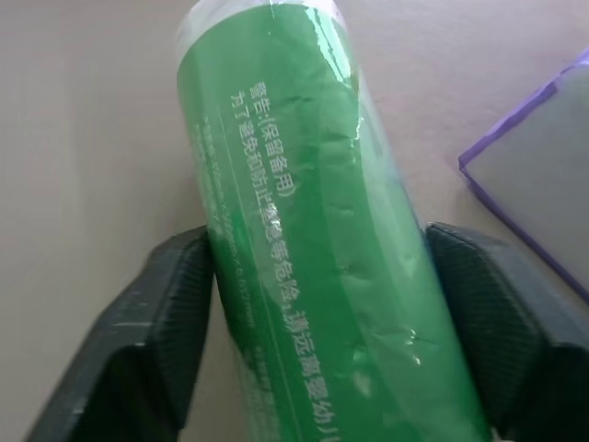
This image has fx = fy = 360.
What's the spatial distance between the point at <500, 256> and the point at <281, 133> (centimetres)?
It's about 5.0 centimetres.
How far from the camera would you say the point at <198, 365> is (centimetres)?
It's about 7.9 centimetres away.
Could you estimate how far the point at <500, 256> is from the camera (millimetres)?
Its depth is about 71 millimetres.
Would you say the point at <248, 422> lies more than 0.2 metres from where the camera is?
no
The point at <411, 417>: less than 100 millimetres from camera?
yes
